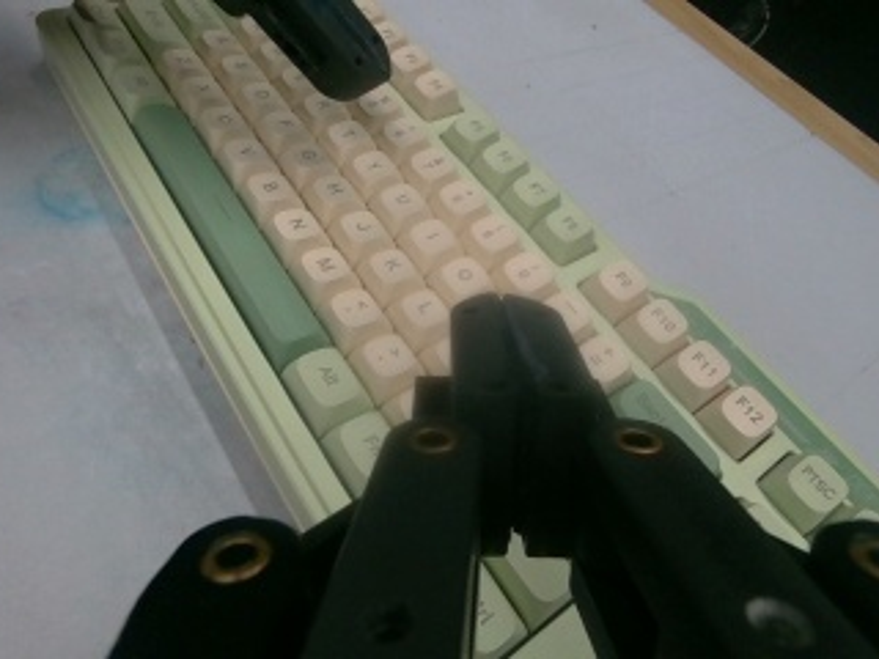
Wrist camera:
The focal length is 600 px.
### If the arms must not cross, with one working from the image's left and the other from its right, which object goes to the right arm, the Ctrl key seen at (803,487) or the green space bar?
the Ctrl key

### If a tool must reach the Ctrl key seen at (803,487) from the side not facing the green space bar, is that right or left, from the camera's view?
right

